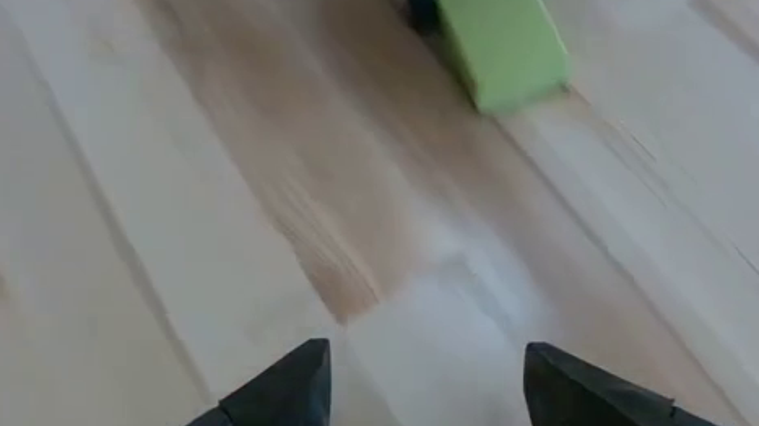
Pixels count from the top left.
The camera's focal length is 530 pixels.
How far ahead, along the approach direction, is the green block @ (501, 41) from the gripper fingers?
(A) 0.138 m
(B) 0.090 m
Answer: B
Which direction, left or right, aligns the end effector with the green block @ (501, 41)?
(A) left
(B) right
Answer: B
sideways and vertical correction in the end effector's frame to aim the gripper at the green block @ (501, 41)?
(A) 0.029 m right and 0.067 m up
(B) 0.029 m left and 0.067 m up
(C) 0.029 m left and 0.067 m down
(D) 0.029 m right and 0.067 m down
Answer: A
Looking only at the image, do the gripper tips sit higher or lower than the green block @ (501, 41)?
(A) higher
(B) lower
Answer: B
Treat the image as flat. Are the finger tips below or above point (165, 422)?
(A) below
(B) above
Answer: B
